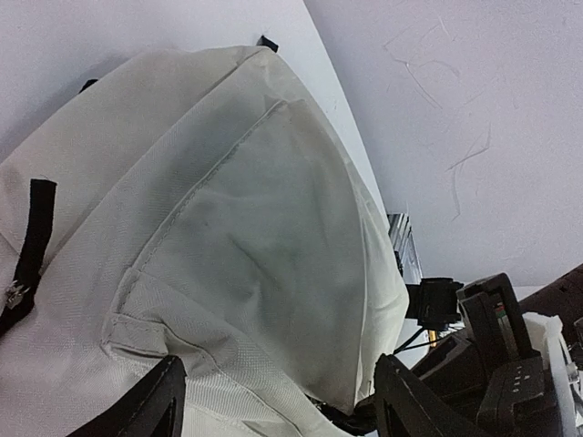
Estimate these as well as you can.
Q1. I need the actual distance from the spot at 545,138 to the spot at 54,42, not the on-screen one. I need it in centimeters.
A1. 64.4 cm

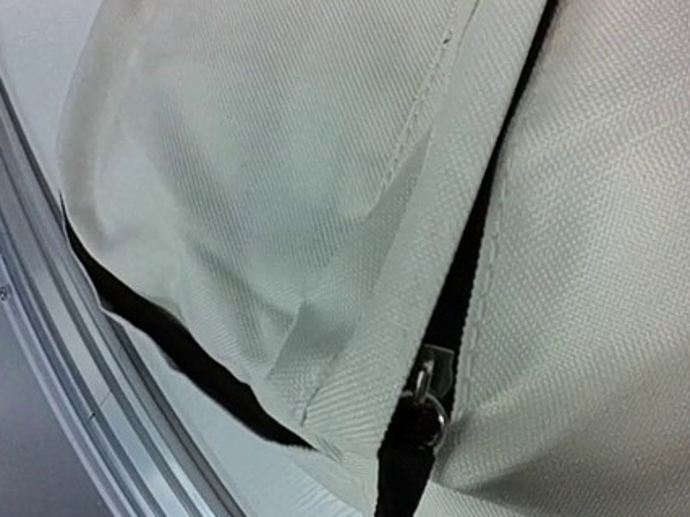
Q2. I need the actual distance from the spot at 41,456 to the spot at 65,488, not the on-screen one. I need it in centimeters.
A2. 3.4 cm

